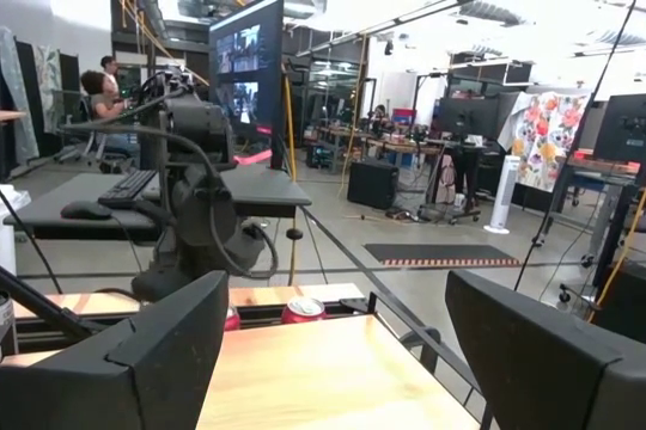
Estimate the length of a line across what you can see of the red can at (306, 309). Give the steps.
Actual span ≈ 5.5 cm
Edges: (284, 309), (324, 309)
Span in the image = 324 − 284 = 40 px
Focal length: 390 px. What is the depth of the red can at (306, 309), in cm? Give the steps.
Distance = focal length × actual span ÷ span in the image = 390 × 5.5 ÷ 40 = 53.6 cm
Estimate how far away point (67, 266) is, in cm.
266.9
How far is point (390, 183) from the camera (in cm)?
465.9
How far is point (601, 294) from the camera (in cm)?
211.5
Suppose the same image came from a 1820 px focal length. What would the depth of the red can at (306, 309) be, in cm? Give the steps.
Distance = focal length × actual span ÷ span in the image = 1820 × 5.5 ÷ 40 = 250.2 cm
